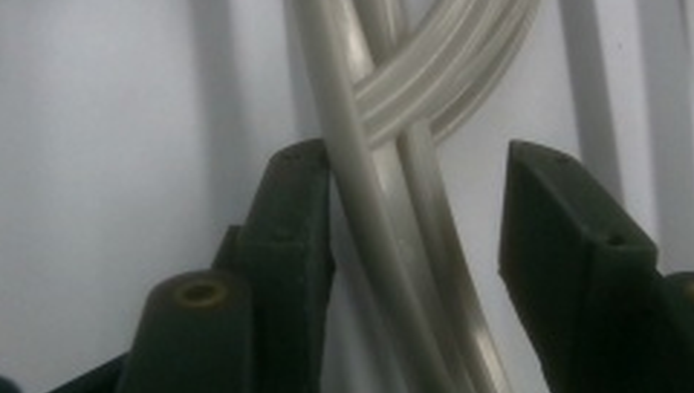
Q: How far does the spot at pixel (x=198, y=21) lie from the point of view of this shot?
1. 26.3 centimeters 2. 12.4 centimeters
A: 2
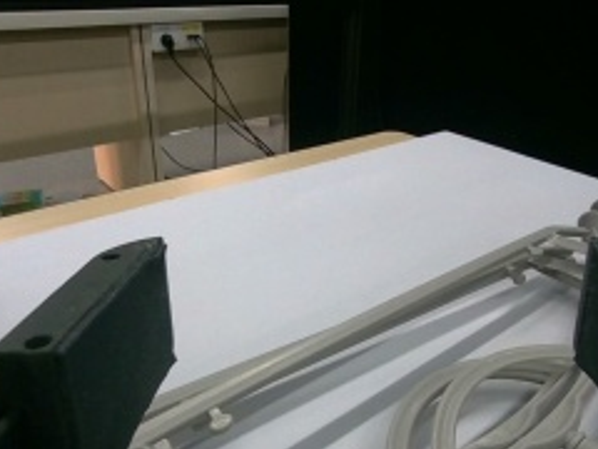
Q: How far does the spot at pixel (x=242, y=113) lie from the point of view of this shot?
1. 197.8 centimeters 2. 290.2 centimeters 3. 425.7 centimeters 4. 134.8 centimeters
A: 1
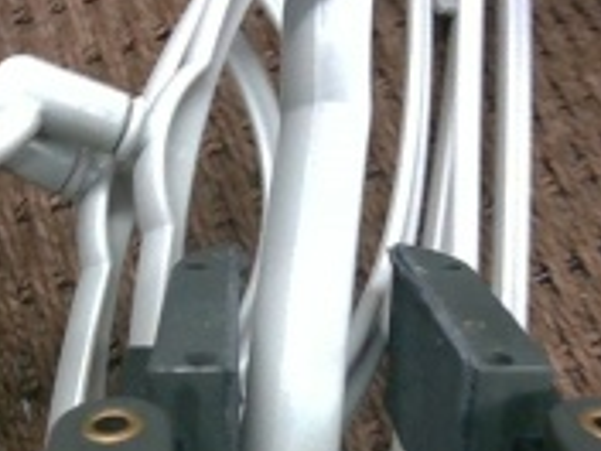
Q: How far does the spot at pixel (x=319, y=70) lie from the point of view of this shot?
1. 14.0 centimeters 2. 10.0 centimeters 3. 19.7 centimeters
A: 2
